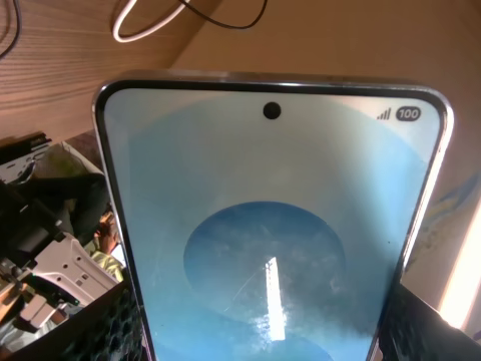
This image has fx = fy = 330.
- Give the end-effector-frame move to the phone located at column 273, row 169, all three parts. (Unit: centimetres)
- 0.3 cm to the right, 4.3 cm up, 0.5 cm back.
